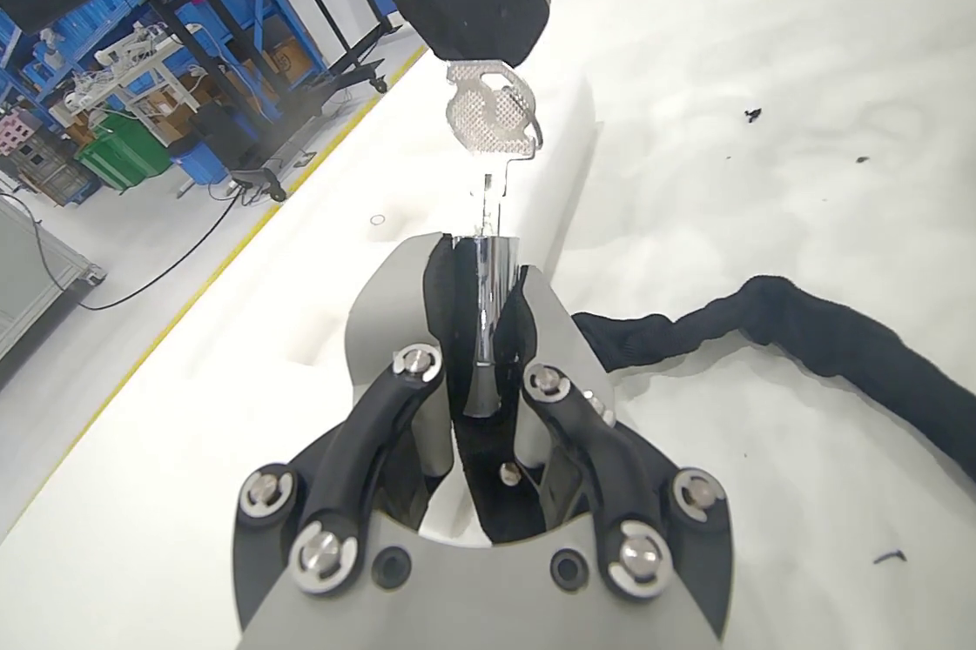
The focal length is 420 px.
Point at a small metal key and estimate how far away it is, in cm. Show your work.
Location: (491, 123)
Edge pixels: (467, 150), (541, 135)
Span in the image = √((541 - 467)² + (150 - 135)²) = 76 px
True span ≈ 2.1 cm
Distance = focal length × true span / span in the image = 420 × 2.1 / 76 = 11.6 cm
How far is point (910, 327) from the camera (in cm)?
16.0
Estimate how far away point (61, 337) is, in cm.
209.7
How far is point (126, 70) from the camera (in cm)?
210.6
